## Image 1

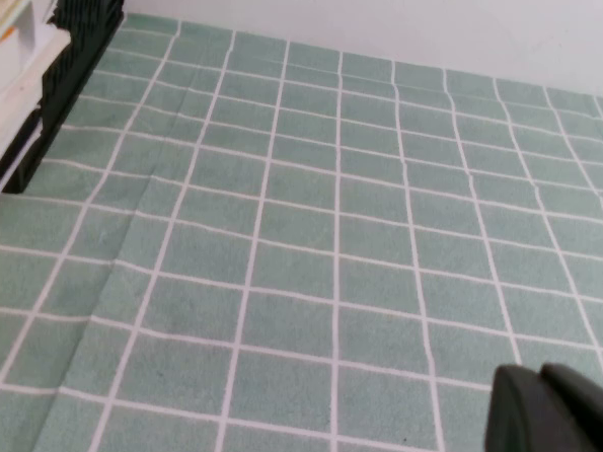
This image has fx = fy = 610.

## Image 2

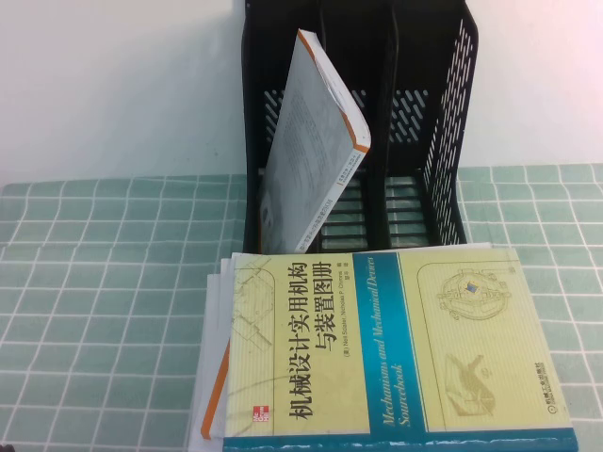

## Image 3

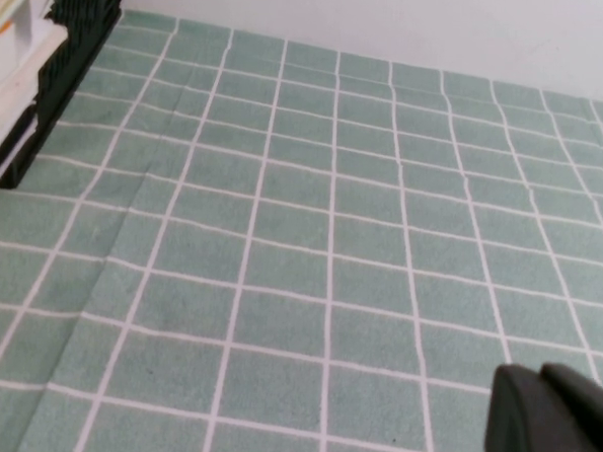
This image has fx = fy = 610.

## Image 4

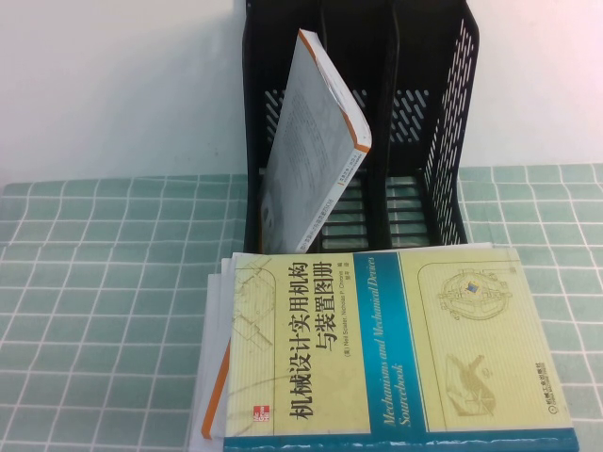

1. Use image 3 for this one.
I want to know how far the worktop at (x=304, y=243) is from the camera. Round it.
30 centimeters
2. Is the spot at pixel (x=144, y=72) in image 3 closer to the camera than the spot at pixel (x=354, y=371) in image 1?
nope
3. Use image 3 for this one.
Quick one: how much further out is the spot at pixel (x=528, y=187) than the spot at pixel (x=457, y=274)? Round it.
7 centimeters
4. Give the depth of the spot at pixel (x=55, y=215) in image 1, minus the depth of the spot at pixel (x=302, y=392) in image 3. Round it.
4 centimeters
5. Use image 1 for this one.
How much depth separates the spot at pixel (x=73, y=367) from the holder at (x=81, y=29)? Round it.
13 centimeters
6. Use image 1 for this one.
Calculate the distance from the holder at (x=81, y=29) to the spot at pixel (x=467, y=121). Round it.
26 centimeters
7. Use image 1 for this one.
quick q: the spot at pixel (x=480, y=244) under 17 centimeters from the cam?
nope
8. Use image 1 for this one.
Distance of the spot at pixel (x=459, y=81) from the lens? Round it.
47 centimeters
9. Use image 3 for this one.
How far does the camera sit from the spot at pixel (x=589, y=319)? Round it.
31 centimeters
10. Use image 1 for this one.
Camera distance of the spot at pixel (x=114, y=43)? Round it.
41 centimeters
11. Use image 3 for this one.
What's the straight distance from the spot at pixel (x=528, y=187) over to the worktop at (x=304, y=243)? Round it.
16 centimeters
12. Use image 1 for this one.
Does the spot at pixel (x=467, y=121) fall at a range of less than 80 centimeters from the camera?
yep
